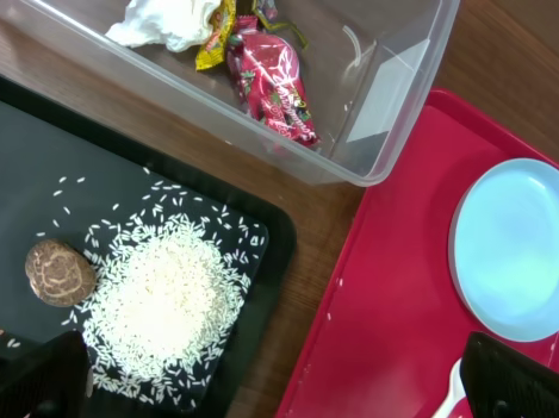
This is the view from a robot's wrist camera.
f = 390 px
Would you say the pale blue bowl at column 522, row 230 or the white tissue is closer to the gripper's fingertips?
white tissue
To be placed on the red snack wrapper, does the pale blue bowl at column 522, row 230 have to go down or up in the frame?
up
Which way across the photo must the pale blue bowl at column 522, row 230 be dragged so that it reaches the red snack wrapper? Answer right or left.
left
